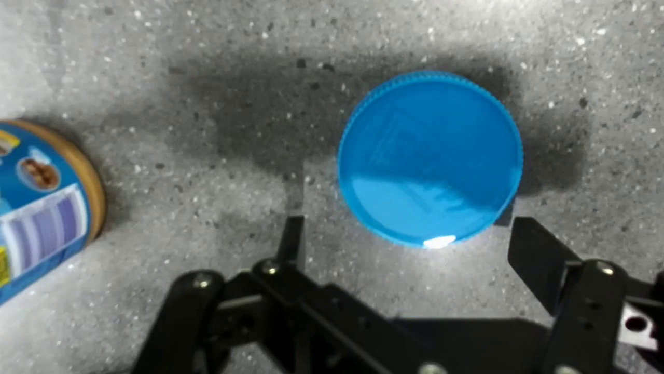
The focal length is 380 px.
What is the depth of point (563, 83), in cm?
15.1
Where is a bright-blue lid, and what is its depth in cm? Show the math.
Pixel: (432, 149)
Edges: (345, 131), (516, 189)
Span in the image = √((516 - 345)² + (189 - 131)²) = 181 px
Real span ≈ 6.5 cm
Depth = focal length · real span / span in the image = 380 · 6.5 / 181 = 13.6 cm
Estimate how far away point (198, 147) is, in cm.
17.9
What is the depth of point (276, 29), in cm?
15.6
